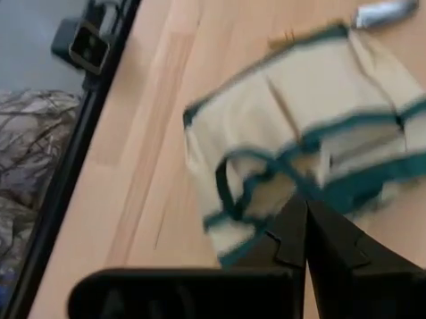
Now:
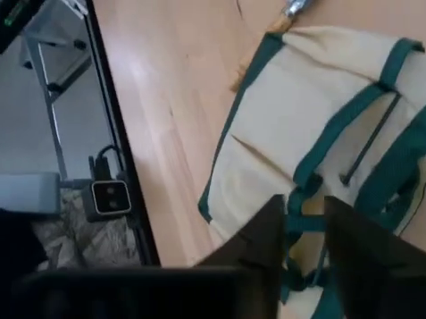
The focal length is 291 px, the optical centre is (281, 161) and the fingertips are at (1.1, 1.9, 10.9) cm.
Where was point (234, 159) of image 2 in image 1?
[254, 92]
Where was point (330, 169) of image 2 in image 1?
[328, 146]
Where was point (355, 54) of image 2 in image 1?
[392, 84]
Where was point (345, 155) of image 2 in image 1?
[344, 145]
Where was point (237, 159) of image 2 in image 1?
[257, 94]
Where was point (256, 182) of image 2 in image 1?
[262, 121]
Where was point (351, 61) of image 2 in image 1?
[387, 86]
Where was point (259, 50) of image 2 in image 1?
[327, 31]
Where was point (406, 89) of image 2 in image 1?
[409, 132]
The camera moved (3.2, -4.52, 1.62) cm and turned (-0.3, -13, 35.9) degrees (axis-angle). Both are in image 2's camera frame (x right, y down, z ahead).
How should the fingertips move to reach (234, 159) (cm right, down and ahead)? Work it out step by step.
In image 1: (254, 92)
Lens distortion: small
Corrected for the turn = (254, 92) rotated by (0.3, 13, -35.9) degrees = (280, 100)
Disparity in y = 100 - 159 = -59 px
Pixels from centre = 100 - 161 = -61 px
Depth = (focal length * move down - pixels from centre * move ahead) / disparity = (291 * (-4.52) - (-61) * 1.62) / (-59) = (-1315.32 - (-98.82)) / (-59) = -1216.5 / (-59) = 20.6 cm
Right of the camera = (x - centre x) * depth / focal length = (234 - 281) * 20.6 / 291 = -3.3 cm
Down from the camera = (y - centre y) * depth / focal length = (159 - 161) * 20.6 / 291 = -0.1 cm
Offset = (right, down, depth) - fingertips = (-3.3, -0.1, 20.6) - (1.1, 1.9, 10.9) = (-4.4, -2.0, 9.7) cm
Between the fingers? no
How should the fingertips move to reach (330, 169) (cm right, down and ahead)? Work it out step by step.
In image 1: (328, 146)
Lens distortion: small
Corrected for the turn = (328, 146) rotated by (0.3, 13, -35.9) degrees = (375, 97)
Disparity in y = 97 - 169 = -72 px
Pixels from centre = 97 - 161 = -64 px
Depth = (focal length * move down - pixels from centre * move ahead) / disparity = (291 * (-4.52) - (-64) * 1.62) / (-72) = (-1315.32 - (-103.68)) / (-72) = -1211.64 / (-72) = 16.8 cm
Right of the camera = (x - centre x) * depth / focal length = (330 - 281) * 16.8 / 291 = 2.8 cm
Down from the camera = (y - centre y) * depth / focal length = (169 - 161) * 16.8 / 291 = 0.5 cm
Offset = (right, down, depth) - fingertips = (2.8, 0.5, 16.8) - (1.1, 1.9, 10.9) = (1.7, -1.4, 5.9) cm
Between the fingers? no
